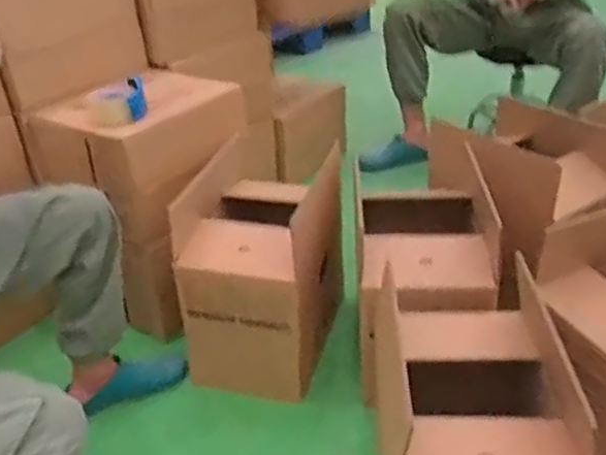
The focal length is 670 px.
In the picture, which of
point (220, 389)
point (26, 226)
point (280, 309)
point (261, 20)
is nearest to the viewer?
point (26, 226)

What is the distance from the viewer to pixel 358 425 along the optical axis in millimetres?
1323

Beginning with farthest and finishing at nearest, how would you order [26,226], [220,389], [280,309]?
[220,389] > [280,309] > [26,226]

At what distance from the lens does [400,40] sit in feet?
6.706

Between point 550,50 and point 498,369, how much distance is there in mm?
1138

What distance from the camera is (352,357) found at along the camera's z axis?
4.599 ft

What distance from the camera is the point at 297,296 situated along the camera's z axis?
1256 millimetres

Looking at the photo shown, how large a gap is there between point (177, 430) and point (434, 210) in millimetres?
660

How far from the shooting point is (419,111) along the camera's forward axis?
2.106 meters

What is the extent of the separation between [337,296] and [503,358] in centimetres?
44.7

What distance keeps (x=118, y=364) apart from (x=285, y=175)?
0.913 m

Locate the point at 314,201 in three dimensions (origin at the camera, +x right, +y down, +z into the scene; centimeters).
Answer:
(2.2, -4.9, 125.7)

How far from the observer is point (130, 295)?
5.060ft

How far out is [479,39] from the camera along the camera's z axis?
2069 mm

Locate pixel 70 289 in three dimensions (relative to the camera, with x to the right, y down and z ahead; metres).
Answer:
(-0.406, 0.108, 1.193)

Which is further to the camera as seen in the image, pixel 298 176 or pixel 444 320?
pixel 298 176

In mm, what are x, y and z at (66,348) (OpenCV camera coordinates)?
(-458, 234, 1327)

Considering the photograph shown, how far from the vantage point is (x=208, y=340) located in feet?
4.487

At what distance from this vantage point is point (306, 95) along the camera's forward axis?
200.9 centimetres

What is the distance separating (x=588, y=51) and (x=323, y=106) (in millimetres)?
769

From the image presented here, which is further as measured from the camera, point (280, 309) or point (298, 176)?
point (298, 176)

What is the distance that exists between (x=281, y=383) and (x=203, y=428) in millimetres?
170

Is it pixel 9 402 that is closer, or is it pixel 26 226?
pixel 9 402
